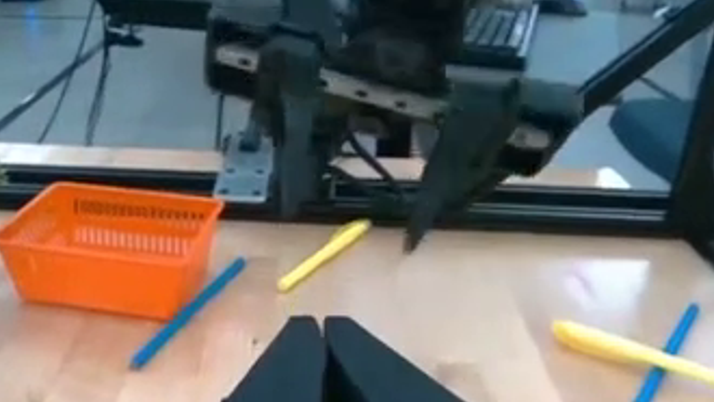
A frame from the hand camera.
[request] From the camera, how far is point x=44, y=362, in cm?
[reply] around 44.6 centimetres
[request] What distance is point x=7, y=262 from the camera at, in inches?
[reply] around 19.2 inches
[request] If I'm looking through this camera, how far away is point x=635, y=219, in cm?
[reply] around 69.3 centimetres
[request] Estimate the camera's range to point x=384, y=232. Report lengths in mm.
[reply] around 665 millimetres
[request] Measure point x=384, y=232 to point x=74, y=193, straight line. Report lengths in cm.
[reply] around 28.2 centimetres
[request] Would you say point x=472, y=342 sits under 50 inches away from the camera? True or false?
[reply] true
